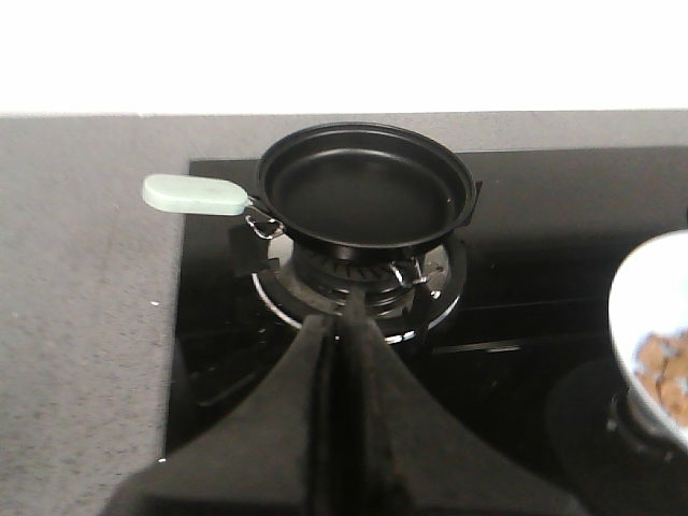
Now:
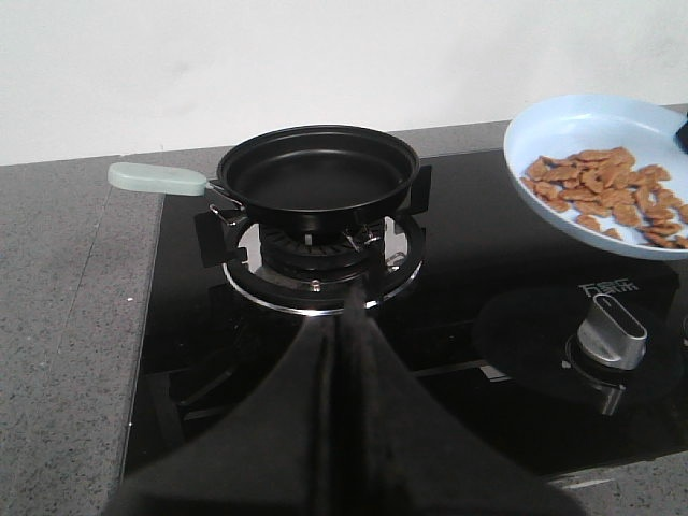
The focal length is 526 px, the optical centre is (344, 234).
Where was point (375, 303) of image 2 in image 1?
[413, 335]
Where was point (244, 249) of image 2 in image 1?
[277, 260]
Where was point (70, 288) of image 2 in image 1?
[91, 284]
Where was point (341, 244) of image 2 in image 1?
[382, 267]
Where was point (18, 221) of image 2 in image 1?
[32, 192]
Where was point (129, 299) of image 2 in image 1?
[154, 303]
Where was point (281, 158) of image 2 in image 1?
[320, 156]
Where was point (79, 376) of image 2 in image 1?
[104, 396]
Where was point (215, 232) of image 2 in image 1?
[249, 244]
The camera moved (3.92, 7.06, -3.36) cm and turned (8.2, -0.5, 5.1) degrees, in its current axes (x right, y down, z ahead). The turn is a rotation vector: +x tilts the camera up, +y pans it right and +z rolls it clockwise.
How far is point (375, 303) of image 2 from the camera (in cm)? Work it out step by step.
Same point in image 1: (413, 335)
Lens distortion: small
With the camera's turn undone = (413, 335) rotated by (-8.2, 0.5, -5.1) degrees = (433, 409)
Shift in y = 409 − 303 = 106 px
Pixels from centre = 409 − 234 = 175 px
Depth = (focal length × move down − pixels from centre × move ahead) / shift = (526 × 7.06 − 175 × (-3.36)) / 106 = (3713.56 − (-588)) / 106 = 4301.56 / 106 = 40.6 cm
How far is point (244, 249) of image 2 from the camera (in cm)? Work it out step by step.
Same point in image 1: (277, 260)
Lens distortion: small
With the camera's turn undone = (277, 260) rotated by (-8.2, 0.5, -5.1) degrees = (286, 342)
Shift in y = 342 − 249 = 93 px
Pixels from centre = 342 − 234 = 108 px
Depth = (focal length × move down − pixels from centre × move ahead) / shift = (526 × 7.06 − 108 × (-3.36)) / 93 = (3713.56 − (-362.88)) / 93 = 4076.44 / 93 = 43.8 cm
